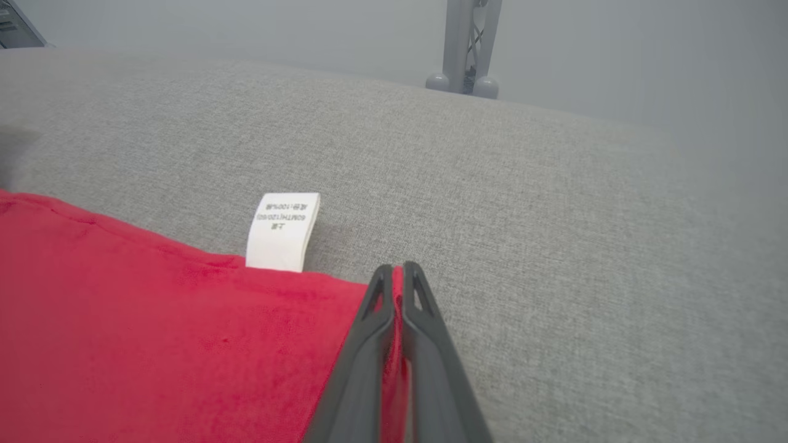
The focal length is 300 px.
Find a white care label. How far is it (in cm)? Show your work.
Location: (282, 231)
Endpoints: (271, 269), (291, 192)
Apparent span = sqrt((291 - 271)**2 + (269 - 192)**2) = 80 px
Real span ~ 3.3 cm
Depth = focal length * real span / apparent span = 300 * 3.3 / 80 = 12.4 cm
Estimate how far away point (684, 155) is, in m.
0.177
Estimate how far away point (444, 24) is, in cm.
42.4
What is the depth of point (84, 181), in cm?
16.5
